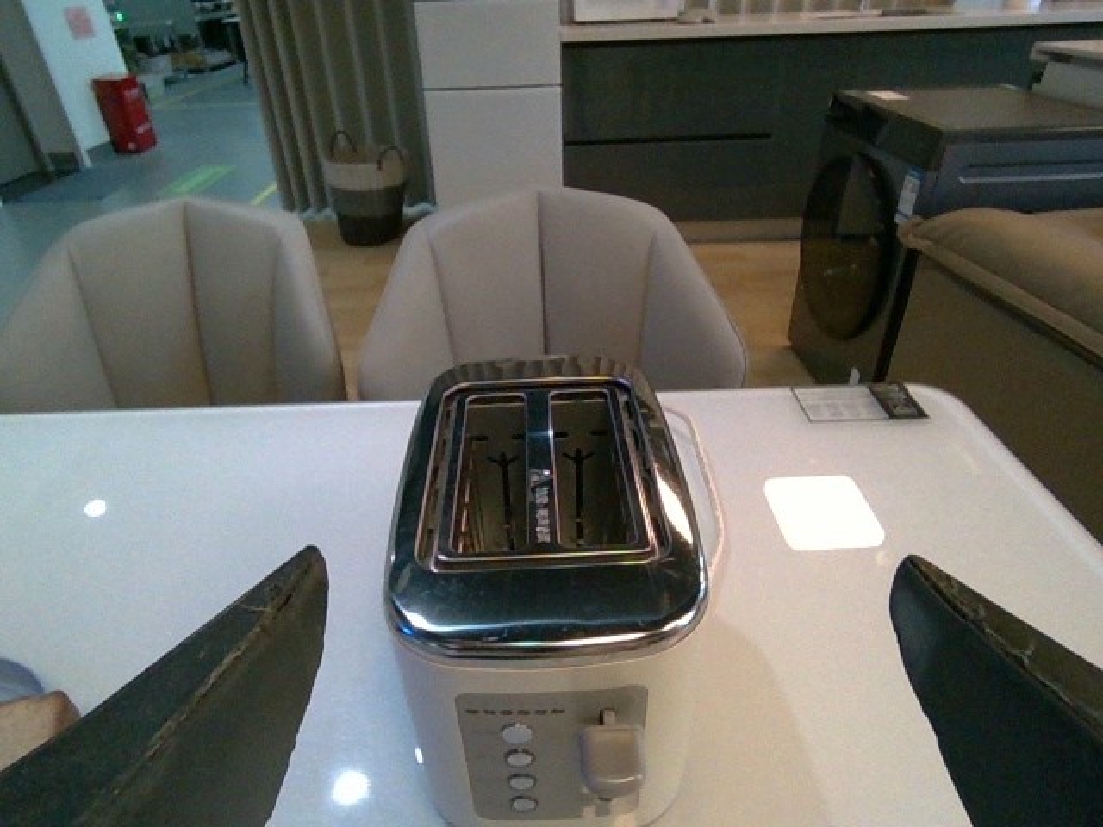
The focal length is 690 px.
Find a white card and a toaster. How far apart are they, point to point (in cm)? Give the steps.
White card: pixel (824, 509), depth ≈ 63.3 cm
Toaster: pixel (542, 567), depth ≈ 31.0 cm
Difference in the image plane ≈ 25.7 cm
Depth difference = 63.3 − 31.0 = 32.3 cm
Distance = √(difference in the image plane² + depth difference²) = √(25.7² + 32.3²) = 41.3 cm
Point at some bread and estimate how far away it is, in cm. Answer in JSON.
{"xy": [26, 715], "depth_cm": 43.1}
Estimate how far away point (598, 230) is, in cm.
91.6
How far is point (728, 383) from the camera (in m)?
0.879
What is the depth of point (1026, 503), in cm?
64.0
